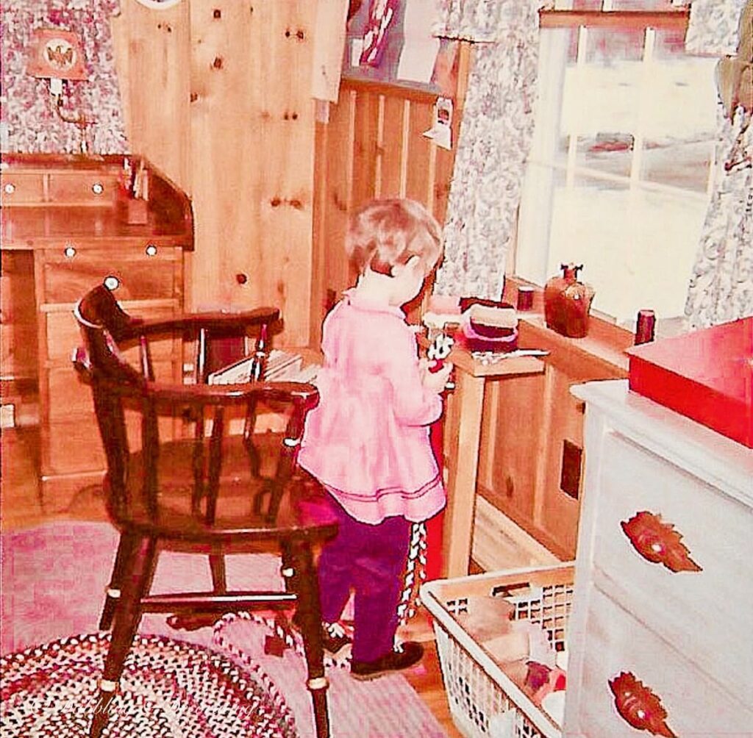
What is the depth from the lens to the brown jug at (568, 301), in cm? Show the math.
Edge pixels: (568, 264), (568, 338)
Physical size across the view ≈ 17.7 cm
Size in pixels = 338 - 264 = 74 px
Focal length ≈ 1150 px
Distance from the camera = focal length · physical size / size in pixels = 1150 · 17.7 / 74 = 275.1 cm
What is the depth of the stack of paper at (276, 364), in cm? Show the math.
Edge pixels: (211, 373), (318, 370)
Physical size across the view ≈ 37.3 cm
Size in pixels = √((318 - 211)² + (373 - 370)²) = 107 px
Distance from the camera = focal length · physical size / size in pixels = 1150 · 37.3 / 107 = 400.9 cm
